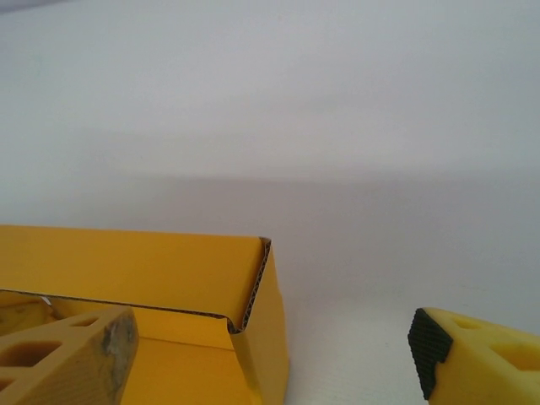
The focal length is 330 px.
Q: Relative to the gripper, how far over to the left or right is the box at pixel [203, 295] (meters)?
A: Left by 0.024 meters.
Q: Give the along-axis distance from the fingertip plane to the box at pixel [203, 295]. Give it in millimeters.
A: 18 millimeters.
